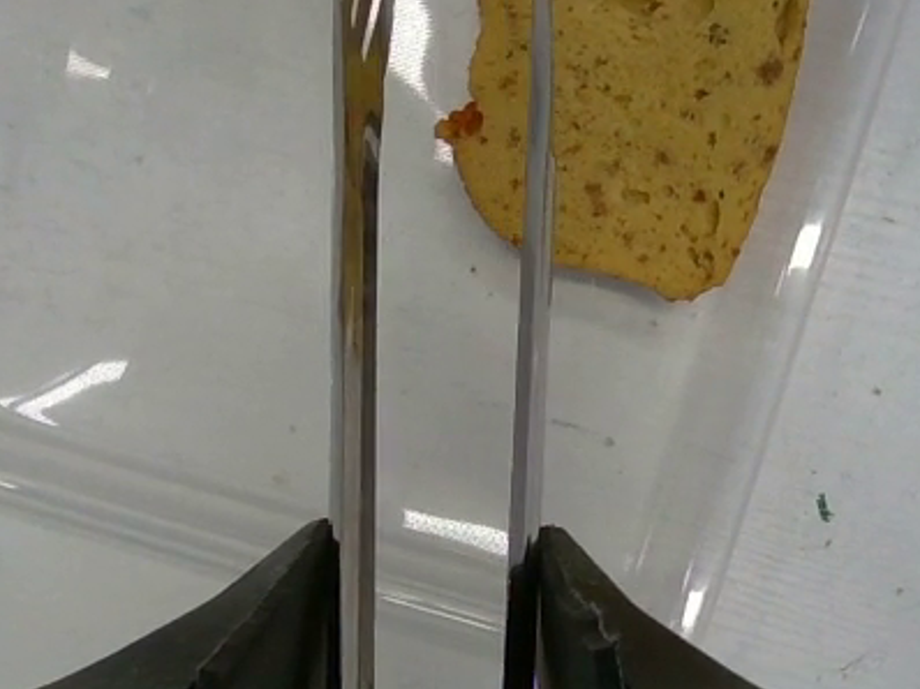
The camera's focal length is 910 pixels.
The remaining forward travel before the fingers are even with the brown toast slice located at <657, 75> is 11.9 cm.
The lateral correction needed for the brown toast slice located at <657, 75> is to the right.
